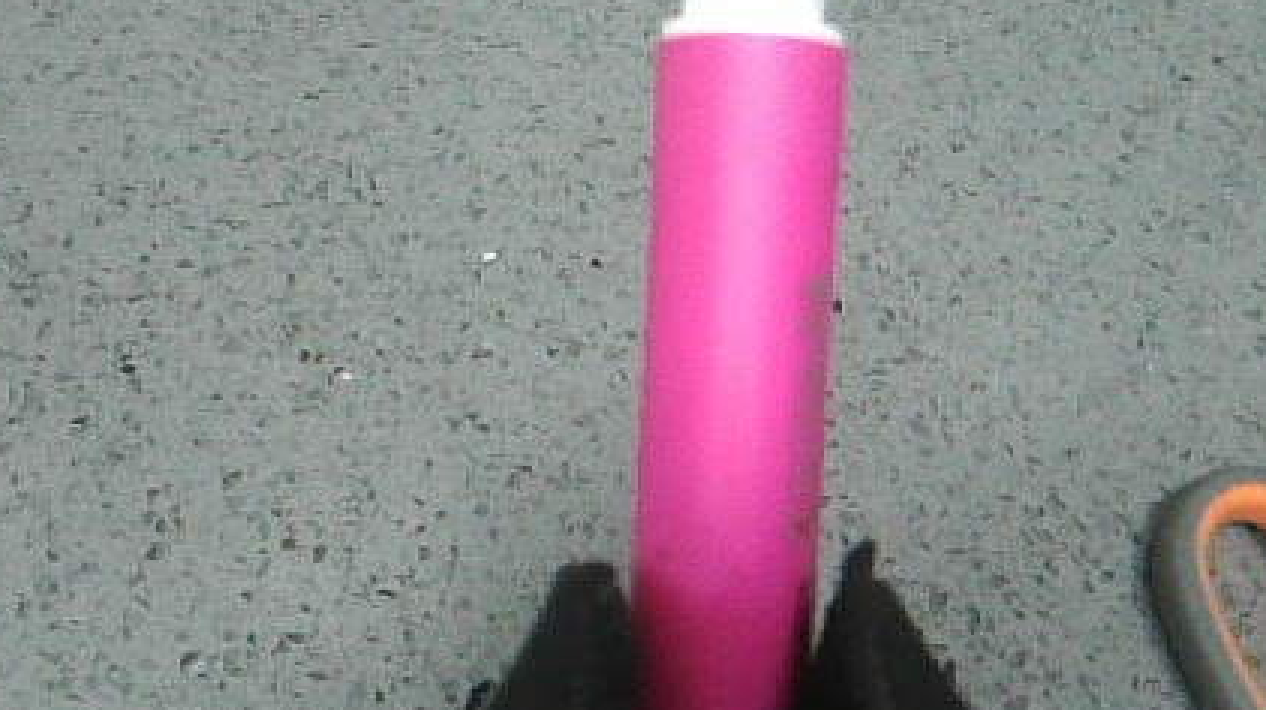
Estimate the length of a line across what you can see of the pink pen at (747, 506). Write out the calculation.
Physical size ≈ 1.3 cm
Edges: (640, 501), (817, 510)
Size in pixels = √((817 - 640)² + (510 - 501)²) = 177 px
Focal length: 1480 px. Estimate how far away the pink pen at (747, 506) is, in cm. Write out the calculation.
Distance = focal length · physical size / size in pixels = 1480 · 1.3 / 177 = 10.9 cm
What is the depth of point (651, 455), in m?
0.11
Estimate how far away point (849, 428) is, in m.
0.26
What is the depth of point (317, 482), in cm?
24.8
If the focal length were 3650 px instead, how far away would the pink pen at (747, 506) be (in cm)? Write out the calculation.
Distance = focal length · physical size / size in pixels = 3650 · 1.3 / 177 = 26.8 cm
